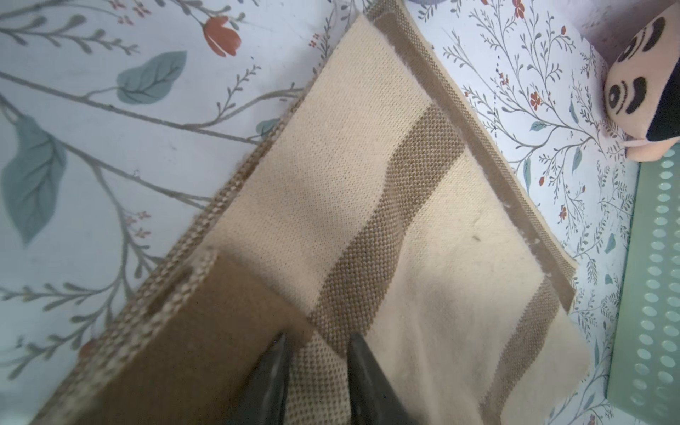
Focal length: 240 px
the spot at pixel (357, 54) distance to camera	4.9 inches
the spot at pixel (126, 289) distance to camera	3.6 inches
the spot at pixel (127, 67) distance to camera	3.7 inches
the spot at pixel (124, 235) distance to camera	3.6 inches
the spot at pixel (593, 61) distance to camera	10.1 inches
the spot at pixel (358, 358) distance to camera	3.0 inches
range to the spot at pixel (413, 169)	5.2 inches
